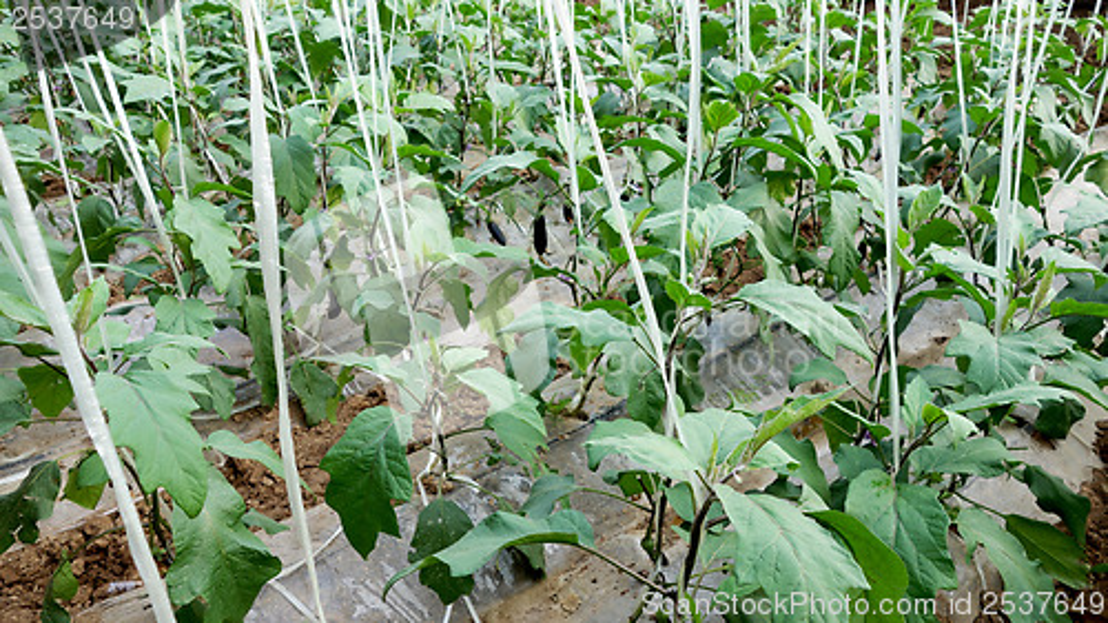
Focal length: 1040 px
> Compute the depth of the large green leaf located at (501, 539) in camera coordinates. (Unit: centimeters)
104.4 cm
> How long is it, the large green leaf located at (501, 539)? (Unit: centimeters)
21.0 cm
